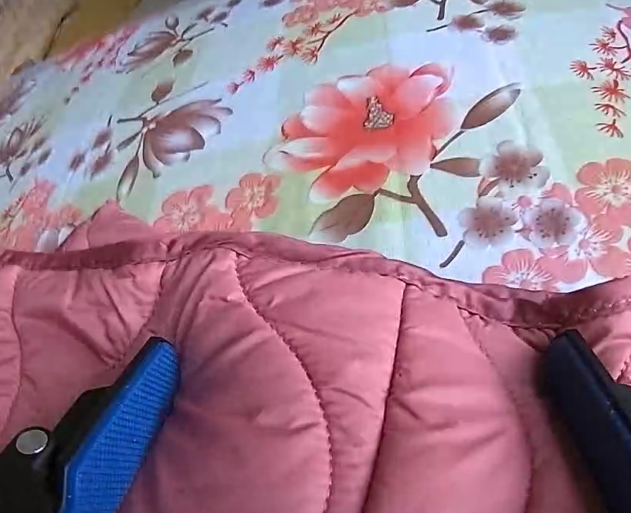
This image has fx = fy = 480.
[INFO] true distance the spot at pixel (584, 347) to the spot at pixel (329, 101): 15.7 centimeters
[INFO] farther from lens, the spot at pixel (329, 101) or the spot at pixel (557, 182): the spot at pixel (329, 101)
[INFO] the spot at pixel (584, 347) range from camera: 9.7 centimeters
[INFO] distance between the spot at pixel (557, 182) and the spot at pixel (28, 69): 47.8 centimeters
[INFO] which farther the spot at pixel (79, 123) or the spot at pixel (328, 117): the spot at pixel (79, 123)
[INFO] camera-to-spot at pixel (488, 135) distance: 17.2 centimeters
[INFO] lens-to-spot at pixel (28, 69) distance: 39.3 centimeters
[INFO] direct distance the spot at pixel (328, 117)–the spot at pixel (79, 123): 18.7 centimeters
